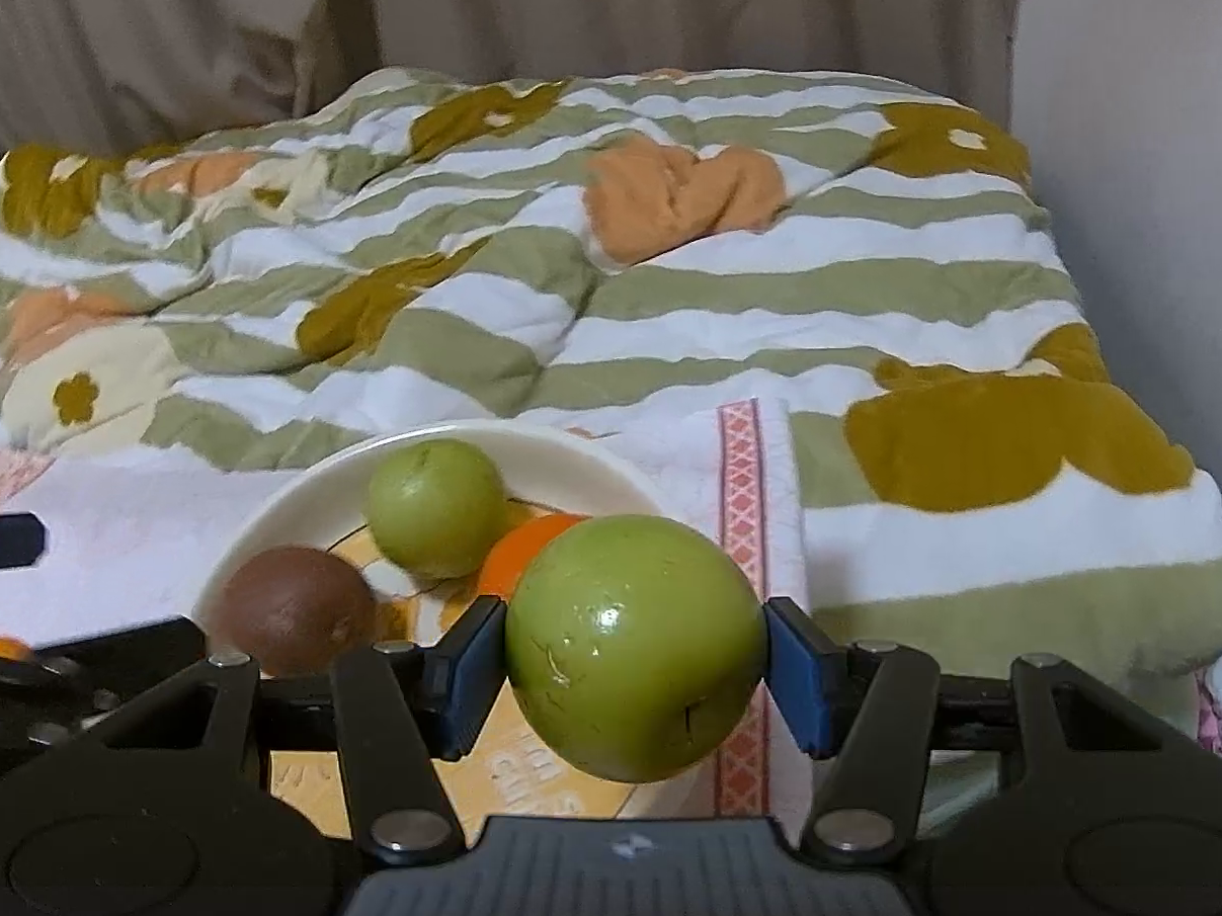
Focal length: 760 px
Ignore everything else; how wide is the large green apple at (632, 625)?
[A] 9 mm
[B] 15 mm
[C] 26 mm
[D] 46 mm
D

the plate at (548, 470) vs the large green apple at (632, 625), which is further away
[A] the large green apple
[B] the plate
B

